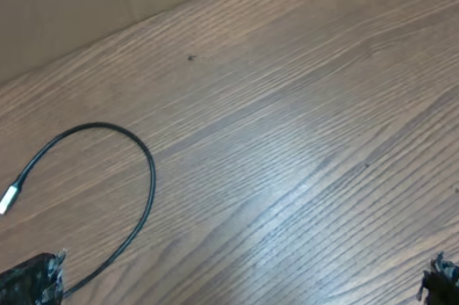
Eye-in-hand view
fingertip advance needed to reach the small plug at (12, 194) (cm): 25.9
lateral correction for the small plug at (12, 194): left
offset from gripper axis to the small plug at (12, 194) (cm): 25.0 to the left, then 14.9 down
